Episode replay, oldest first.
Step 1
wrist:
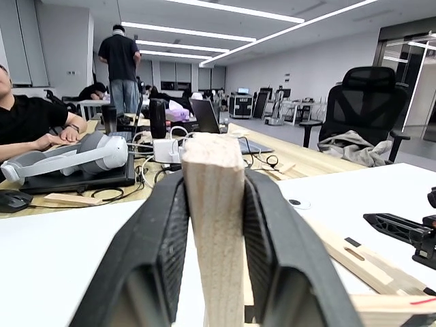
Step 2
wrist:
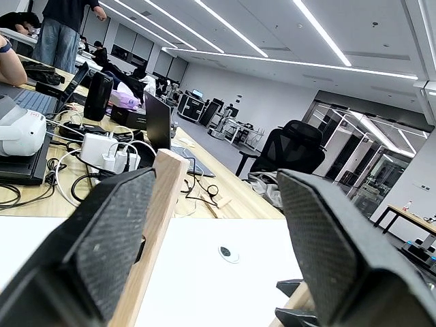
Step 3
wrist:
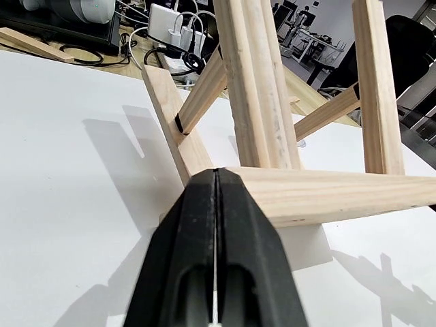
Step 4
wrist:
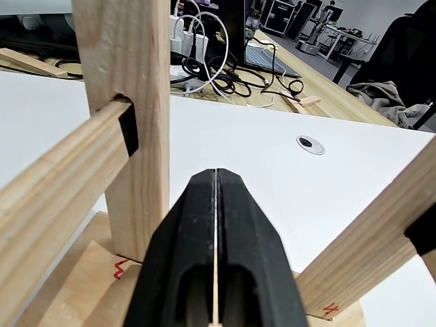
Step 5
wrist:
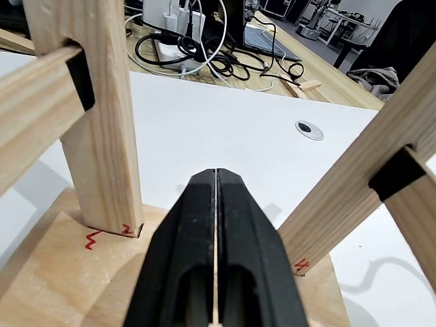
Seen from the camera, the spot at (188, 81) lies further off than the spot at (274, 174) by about 5.3 in.
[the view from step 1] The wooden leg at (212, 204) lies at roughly 3.1 in from the camera.
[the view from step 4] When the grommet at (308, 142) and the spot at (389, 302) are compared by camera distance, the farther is the grommet at (308, 142).
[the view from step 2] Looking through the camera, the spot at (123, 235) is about 2.7 in away.
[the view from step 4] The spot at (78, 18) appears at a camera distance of 3.1 in.
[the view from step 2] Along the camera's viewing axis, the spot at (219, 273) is 16.6 in out.
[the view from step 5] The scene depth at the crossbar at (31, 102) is 2.6 in.
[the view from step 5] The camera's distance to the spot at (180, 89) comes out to 14.3 in.
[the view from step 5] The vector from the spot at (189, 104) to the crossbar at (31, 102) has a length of 11.3 in.
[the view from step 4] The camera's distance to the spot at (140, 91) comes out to 3.6 in.
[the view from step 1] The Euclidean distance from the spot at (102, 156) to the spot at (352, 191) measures 26.3 in.
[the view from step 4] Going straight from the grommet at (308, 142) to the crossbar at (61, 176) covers 16.8 in.
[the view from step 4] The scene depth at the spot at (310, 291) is 5.4 in.
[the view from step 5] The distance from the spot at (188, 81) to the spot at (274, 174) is 10.5 in.
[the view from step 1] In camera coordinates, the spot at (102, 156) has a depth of 21.2 in.
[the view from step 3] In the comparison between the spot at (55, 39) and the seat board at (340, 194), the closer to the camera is the seat board at (340, 194).
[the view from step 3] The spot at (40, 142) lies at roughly 8.6 in from the camera.
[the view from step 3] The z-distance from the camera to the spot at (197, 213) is 2.6 in.
